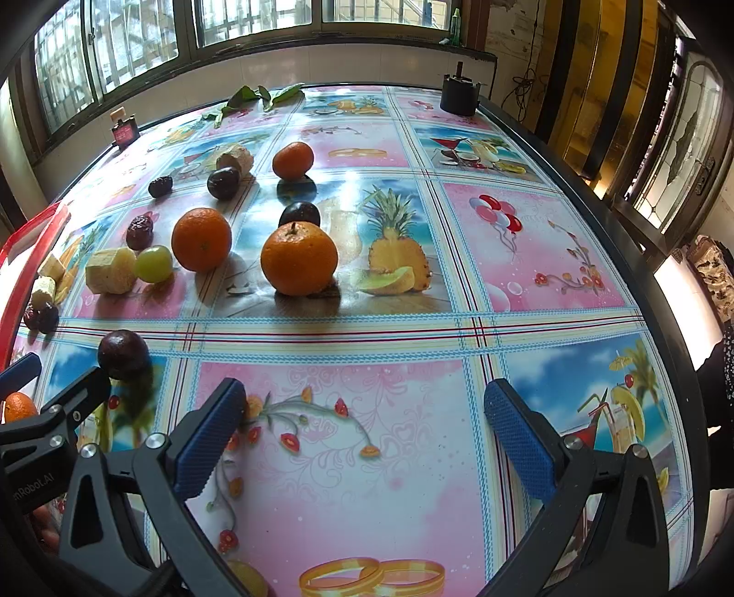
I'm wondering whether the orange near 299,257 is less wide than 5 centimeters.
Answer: yes
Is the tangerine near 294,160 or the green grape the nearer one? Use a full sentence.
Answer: Of the tangerine near 294,160 and the green grape, the one in front from the camera's view is the green grape.
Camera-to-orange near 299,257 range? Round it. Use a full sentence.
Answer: From where the picture was taken, the orange near 299,257 is about 12 centimeters away.
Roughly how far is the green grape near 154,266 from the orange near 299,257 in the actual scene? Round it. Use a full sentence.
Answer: The segment joining the green grape near 154,266 and the orange near 299,257 has a length of 10 centimeters.
